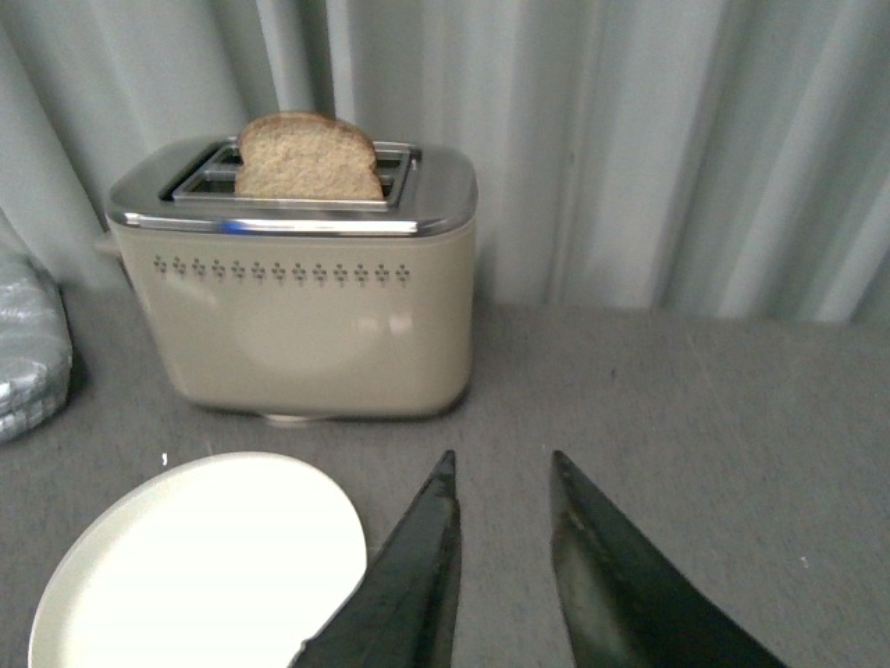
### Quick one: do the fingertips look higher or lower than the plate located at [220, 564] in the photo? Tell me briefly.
In the photo, the fingertips appear higher than the plate located at [220, 564].

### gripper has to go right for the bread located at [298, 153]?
No.

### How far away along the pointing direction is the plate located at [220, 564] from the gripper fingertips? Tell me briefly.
Approximately 15.6cm.

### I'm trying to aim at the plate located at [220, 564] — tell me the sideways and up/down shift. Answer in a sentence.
Adjust 15.2cm left and 22.9cm down.

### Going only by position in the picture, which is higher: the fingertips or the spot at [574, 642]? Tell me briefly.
The fingertips are higher in the picture.

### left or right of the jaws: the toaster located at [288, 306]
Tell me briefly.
Left, judging by the image.

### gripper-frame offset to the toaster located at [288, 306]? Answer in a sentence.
Go 11.6cm left, 9.9cm down and 26.2cm forward.

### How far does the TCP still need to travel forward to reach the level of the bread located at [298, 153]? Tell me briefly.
Approximately 30.3cm.

